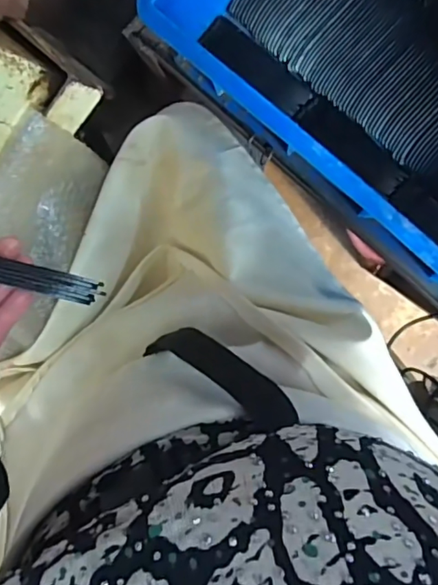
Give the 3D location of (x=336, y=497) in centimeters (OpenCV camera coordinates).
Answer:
(3.8, 6.5, 17.0)

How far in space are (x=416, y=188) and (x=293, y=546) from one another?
0.43 metres

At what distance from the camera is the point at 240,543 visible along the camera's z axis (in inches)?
6.35

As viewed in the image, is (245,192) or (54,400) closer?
(245,192)

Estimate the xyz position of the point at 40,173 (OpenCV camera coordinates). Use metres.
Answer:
(-0.173, -0.116, 0.477)

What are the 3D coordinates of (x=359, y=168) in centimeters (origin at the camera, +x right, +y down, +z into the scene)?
(14.3, -12.8, 50.5)

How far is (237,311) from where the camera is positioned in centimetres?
40.5

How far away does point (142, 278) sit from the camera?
0.54 m

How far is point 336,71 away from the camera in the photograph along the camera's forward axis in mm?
498

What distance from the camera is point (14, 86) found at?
38.6 cm

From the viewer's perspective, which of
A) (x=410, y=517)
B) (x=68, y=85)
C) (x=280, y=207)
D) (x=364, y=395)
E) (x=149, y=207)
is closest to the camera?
(x=410, y=517)

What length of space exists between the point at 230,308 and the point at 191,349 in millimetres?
73

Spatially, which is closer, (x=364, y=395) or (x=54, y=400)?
(x=364, y=395)

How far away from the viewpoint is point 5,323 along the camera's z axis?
340mm

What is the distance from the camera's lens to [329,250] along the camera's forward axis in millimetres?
1126

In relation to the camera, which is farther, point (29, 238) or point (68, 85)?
point (29, 238)

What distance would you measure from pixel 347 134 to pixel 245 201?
13.5 cm

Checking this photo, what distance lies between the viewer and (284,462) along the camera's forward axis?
7.19 inches

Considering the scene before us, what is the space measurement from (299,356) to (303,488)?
0.21 m

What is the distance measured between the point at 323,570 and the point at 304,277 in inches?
12.39

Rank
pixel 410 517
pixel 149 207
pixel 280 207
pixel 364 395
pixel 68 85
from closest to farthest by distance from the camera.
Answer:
pixel 410 517 → pixel 364 395 → pixel 68 85 → pixel 280 207 → pixel 149 207

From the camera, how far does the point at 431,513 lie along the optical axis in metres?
0.17

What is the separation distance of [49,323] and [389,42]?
448mm
